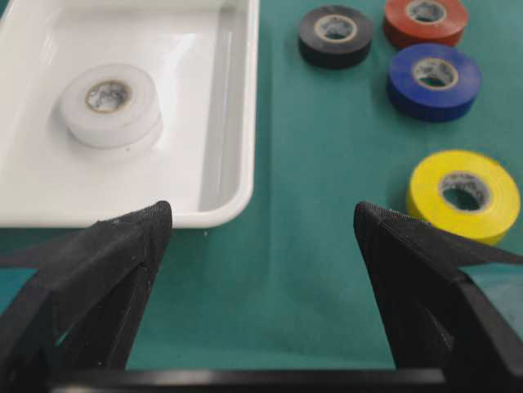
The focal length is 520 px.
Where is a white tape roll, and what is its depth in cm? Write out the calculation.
Position in the image: (110, 106)
Opposite edges: (63, 120), (156, 92)
Size in pixels = sqrt((156 - 63)^2 + (120 - 92)^2) = 97 px
Actual size ≈ 7.4 cm
Distance = focal length * actual size / size in pixels = 520 * 7.4 / 97 = 39.7 cm
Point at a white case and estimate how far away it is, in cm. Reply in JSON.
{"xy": [238, 123], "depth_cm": 38.8}
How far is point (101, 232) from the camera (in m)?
0.127
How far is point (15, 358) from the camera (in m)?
0.086
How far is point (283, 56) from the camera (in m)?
0.472
